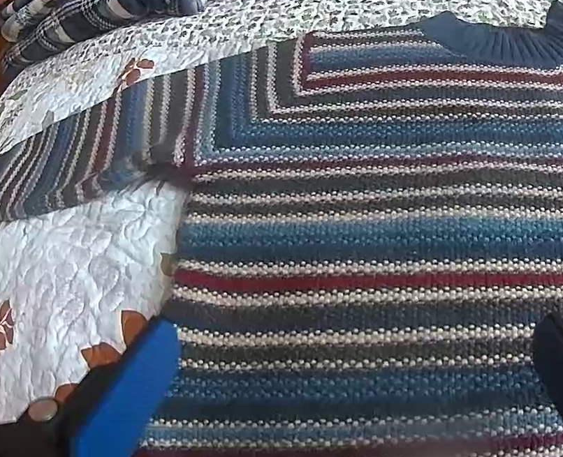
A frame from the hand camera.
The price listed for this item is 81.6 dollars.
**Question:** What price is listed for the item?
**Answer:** The listed price is 81.6 dollars.

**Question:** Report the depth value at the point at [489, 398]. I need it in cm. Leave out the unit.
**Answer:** 19.1

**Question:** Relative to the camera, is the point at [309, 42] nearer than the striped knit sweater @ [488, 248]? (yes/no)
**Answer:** No

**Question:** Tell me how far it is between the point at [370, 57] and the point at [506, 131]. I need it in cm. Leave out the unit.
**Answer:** 15.0

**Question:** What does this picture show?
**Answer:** A striped knit sweater is laid out on a floral quilted bedspread, with the blue and black fingers of a gripper at the bottom edges.

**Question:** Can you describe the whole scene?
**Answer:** A long-sleeved sweater with blue, grey, cream and dark red stripes lies spread out on a white quilted cover with a reddish-brown floral pattern. Folded plaid fabric sits in the upper left corner. Parts of a gripper are visible at the lower left and right edges.

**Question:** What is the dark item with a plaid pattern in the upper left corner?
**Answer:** It looks like a folded piece of plaid fabric, such as a blanket.

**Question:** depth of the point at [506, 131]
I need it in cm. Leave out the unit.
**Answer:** 28.6

